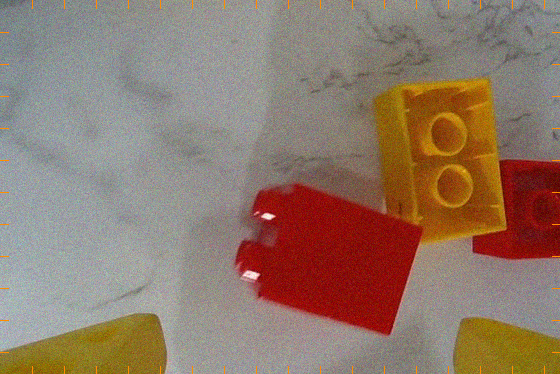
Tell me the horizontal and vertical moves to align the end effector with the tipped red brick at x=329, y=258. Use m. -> 0.005 m right and 0.003 m up
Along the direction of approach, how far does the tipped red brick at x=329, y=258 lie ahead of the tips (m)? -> 0.025 m
